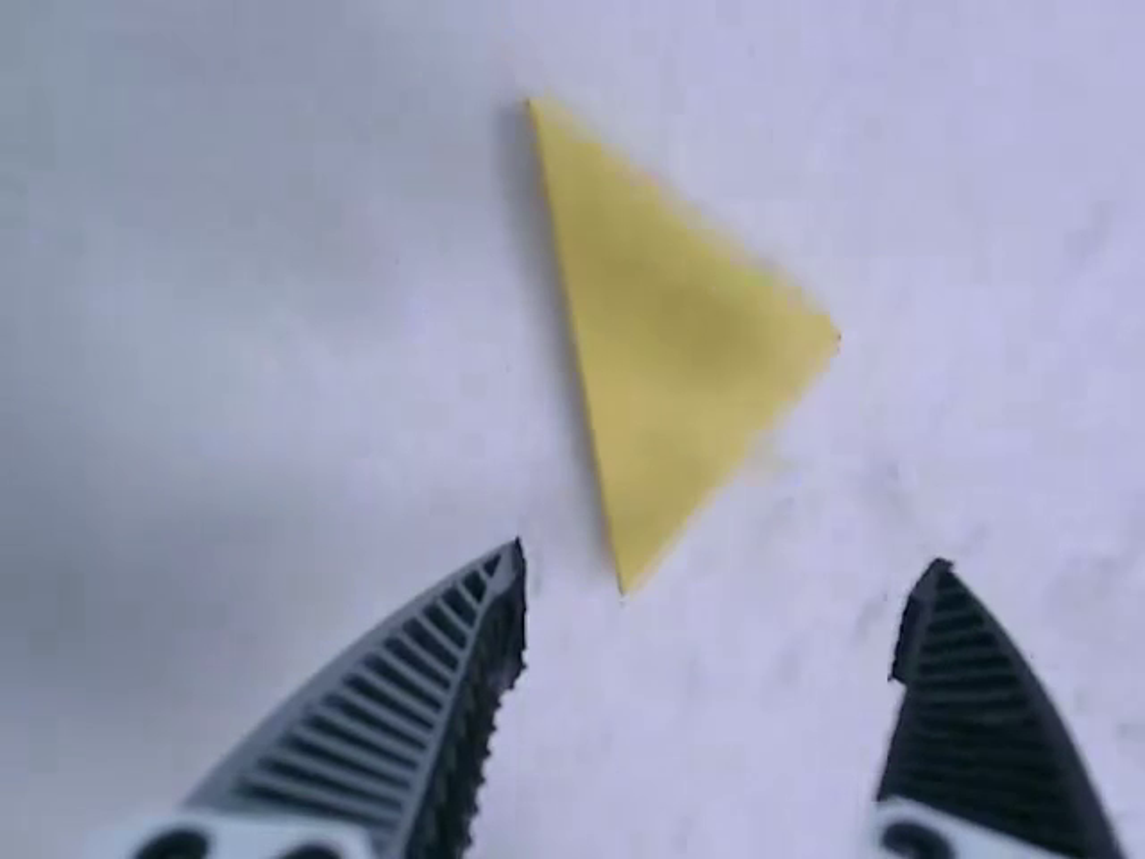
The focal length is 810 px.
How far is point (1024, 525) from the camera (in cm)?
17.4
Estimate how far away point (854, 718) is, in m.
0.193
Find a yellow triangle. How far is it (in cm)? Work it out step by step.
Position in the image: (670, 342)
Endpoints: (570, 347), (812, 300)
Apparent size = √((812 - 570)² + (347 - 300)²) = 247 px
Actual size ≈ 4.8 cm
Depth = focal length · actual size / apparent size = 810 · 4.8 / 247 = 15.7 cm
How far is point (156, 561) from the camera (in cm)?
18.2
